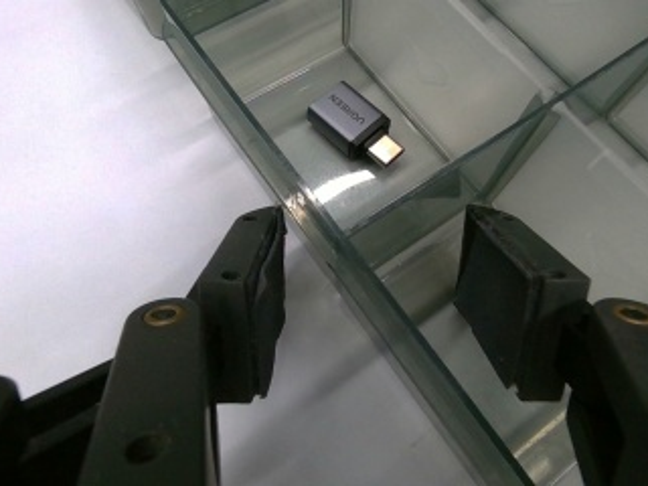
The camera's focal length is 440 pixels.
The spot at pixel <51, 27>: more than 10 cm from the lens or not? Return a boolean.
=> true
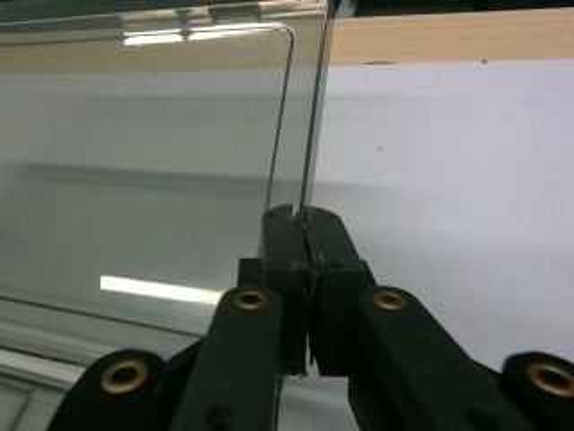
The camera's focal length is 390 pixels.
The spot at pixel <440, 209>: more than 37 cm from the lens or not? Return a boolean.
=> false
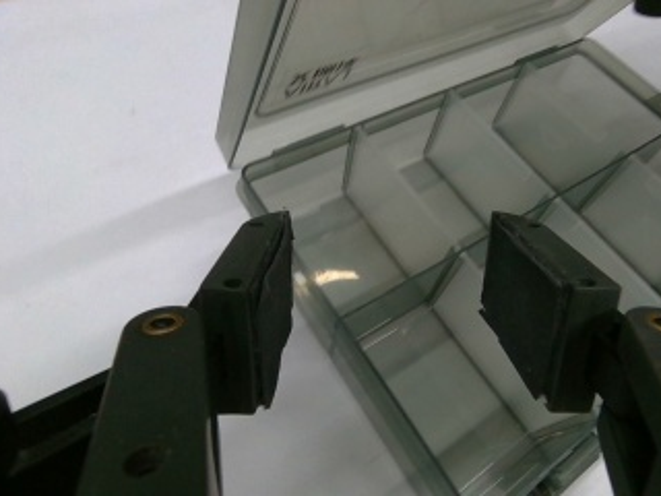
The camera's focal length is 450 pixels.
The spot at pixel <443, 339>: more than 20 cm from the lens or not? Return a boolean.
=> false
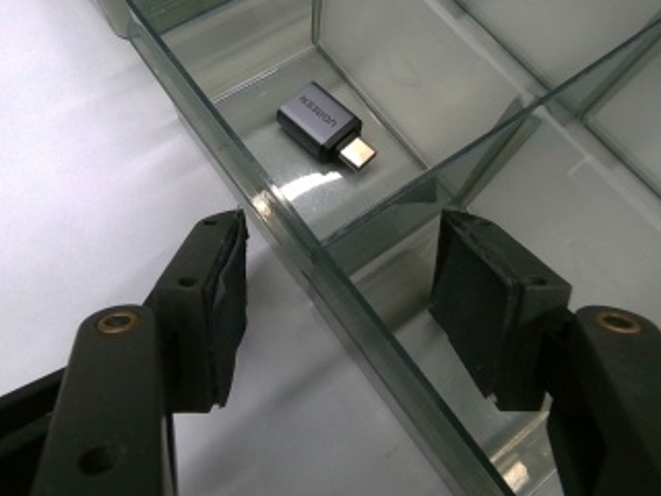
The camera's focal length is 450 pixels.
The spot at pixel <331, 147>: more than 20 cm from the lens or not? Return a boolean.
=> false
